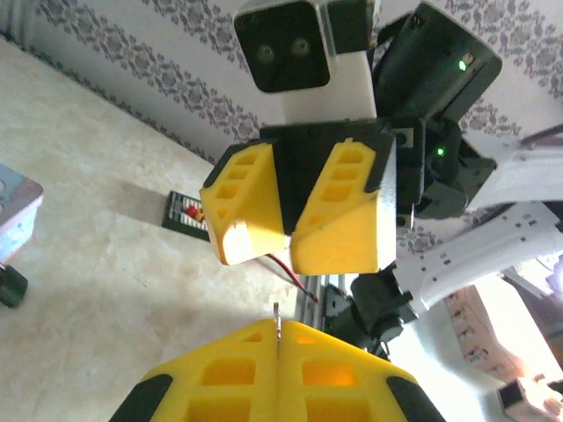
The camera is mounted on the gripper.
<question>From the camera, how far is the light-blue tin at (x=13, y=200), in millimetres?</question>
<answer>332 millimetres</answer>
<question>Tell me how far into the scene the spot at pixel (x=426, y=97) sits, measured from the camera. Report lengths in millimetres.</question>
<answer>226 millimetres</answer>
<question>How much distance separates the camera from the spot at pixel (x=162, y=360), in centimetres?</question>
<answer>38.0 centimetres</answer>
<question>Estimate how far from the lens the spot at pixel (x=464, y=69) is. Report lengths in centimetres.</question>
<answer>22.6 centimetres</answer>
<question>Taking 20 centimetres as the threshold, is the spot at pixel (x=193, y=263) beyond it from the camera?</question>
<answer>Yes</answer>
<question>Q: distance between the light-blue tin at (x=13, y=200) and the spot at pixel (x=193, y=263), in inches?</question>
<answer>9.0 inches</answer>
